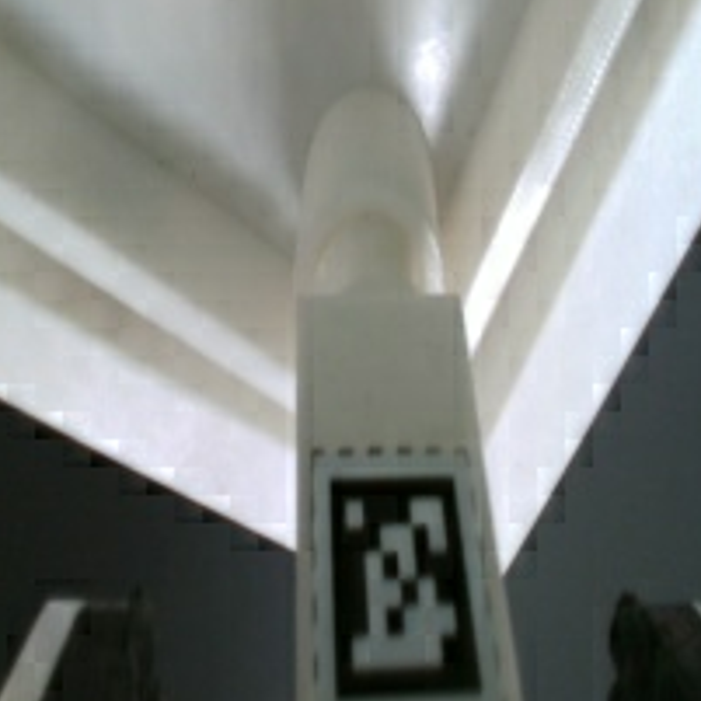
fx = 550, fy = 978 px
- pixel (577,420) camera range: 5.3 in
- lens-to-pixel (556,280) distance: 4.7 in
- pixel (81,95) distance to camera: 5.2 in
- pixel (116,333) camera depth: 5.1 in
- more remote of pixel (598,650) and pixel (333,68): pixel (598,650)
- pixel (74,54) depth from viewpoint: 5.0 in
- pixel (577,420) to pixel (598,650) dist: 4.2 in
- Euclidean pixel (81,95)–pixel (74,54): 0.2 in
